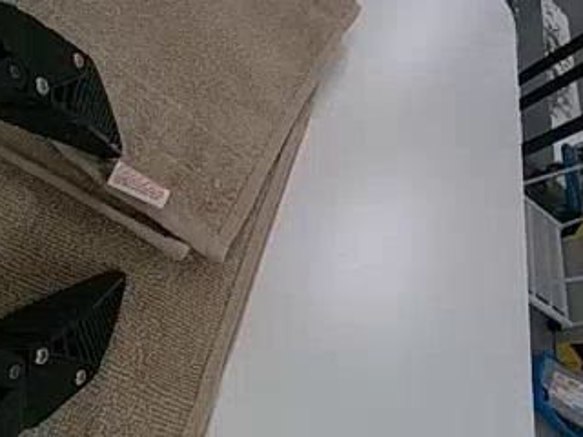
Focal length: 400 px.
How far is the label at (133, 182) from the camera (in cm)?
17.3
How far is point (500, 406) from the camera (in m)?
0.29
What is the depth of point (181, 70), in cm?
23.4
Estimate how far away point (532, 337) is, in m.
1.75
